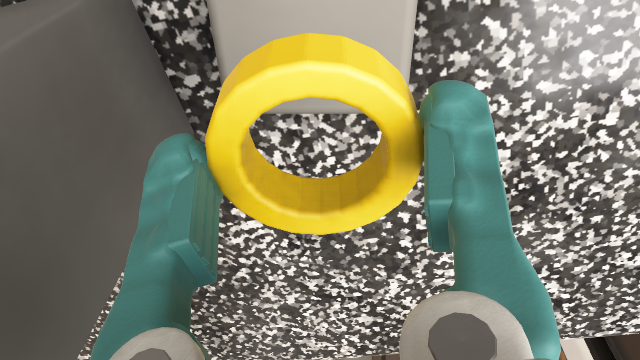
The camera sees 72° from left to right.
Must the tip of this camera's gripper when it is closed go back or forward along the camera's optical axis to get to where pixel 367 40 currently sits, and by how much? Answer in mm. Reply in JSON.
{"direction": "forward", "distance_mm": 67}

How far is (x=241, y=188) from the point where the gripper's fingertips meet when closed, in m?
0.024

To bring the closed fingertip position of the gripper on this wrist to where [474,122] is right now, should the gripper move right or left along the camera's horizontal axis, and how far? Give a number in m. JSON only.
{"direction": "right", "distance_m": 0.036}

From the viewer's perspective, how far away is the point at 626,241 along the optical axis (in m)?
0.298

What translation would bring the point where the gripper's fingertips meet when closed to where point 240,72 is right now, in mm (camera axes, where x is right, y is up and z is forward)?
(-18, 16, -16)

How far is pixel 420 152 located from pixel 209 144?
0.054m

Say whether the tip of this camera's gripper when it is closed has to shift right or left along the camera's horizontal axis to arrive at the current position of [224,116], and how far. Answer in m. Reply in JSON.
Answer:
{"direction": "left", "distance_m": 0.022}

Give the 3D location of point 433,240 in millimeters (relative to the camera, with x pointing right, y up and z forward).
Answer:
(24, -13, 93)

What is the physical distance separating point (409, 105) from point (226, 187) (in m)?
0.054

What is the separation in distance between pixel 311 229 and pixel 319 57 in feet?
0.178

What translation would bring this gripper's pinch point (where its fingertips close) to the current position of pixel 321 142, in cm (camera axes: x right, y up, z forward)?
(0.2, 1.2, 13.8)

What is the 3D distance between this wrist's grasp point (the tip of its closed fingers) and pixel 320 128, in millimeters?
134

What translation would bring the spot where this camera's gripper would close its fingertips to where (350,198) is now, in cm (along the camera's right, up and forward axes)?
(1.0, -1.6, 0.7)

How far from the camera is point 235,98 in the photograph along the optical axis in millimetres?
103

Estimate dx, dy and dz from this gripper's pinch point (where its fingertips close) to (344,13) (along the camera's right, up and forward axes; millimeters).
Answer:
(12, 59, 61)

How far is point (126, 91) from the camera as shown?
198 millimetres

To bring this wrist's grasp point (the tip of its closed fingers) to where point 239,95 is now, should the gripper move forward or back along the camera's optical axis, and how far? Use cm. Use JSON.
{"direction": "back", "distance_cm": 2.1}

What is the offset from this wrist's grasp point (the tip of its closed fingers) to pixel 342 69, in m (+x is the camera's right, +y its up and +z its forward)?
(0.006, 0.014, -0.025)

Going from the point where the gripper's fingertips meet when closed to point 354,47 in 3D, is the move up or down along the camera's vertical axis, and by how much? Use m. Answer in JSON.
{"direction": "up", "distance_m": 0.022}

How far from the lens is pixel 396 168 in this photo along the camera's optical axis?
0.116 m
